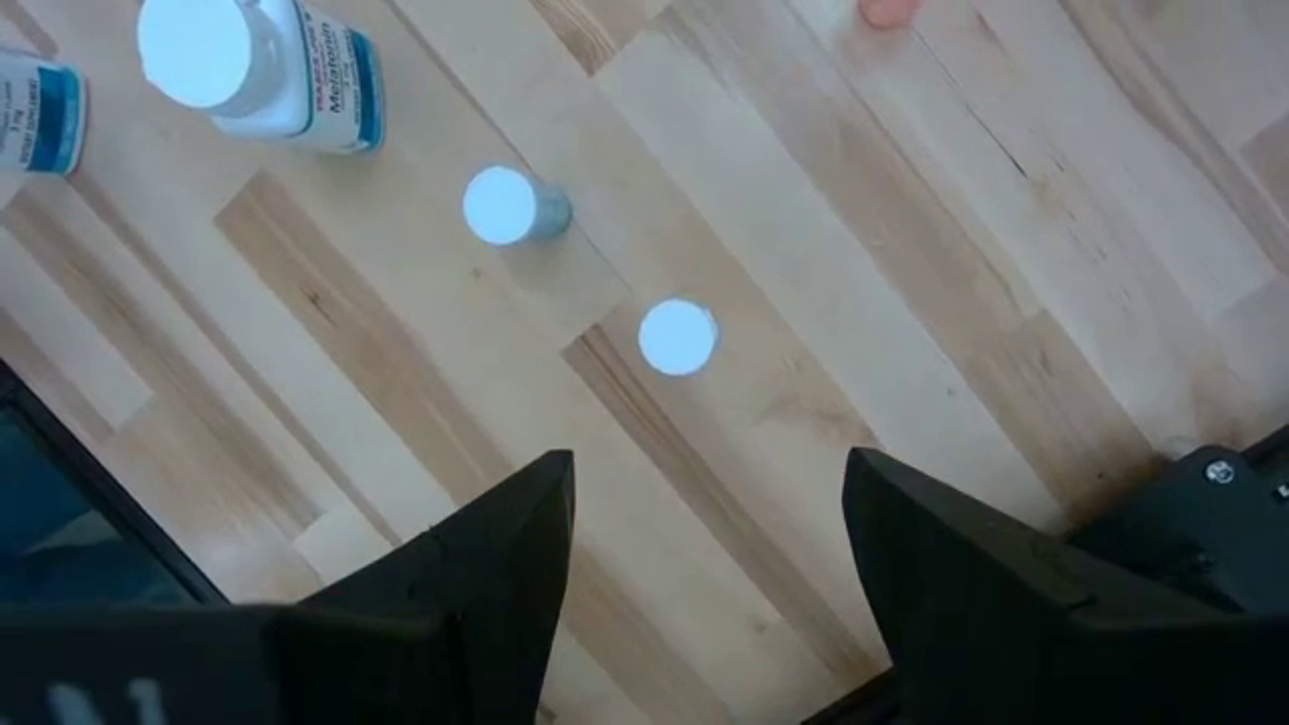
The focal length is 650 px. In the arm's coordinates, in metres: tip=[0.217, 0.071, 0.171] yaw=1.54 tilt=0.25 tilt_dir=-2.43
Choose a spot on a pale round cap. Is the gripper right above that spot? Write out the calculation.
Pale round cap: pixel (677, 329)
Where the gripper would land: (750, 340)
Offset right in the picture ~ -0.023 m
Offset up in the picture ~ 0.011 m
Picture right, in the arm's axes = (cos(yaw), sin(yaw)) = (cos(1.54), sin(1.54)) = (0.031, 1.000)
Picture up, in the arm's axes = (-sin(yaw), cos(yaw)) = (-1.000, 0.031)
Move = offset right * picture right + offset up * picture up = -0.023 * (0.031, 1.000) + 0.011 * (-1.000, 0.031) = (-0.012, -0.023) m
Target = tip + move = (0.217, 0.071) + (-0.012, -0.023) = (0.205, 0.048) m
Distance to move = sqrt((-0.012)**2 + (-0.023)**2) = 0.026 m
Lined up (within 0.02 m)? 0.026 >= 0.02, so no
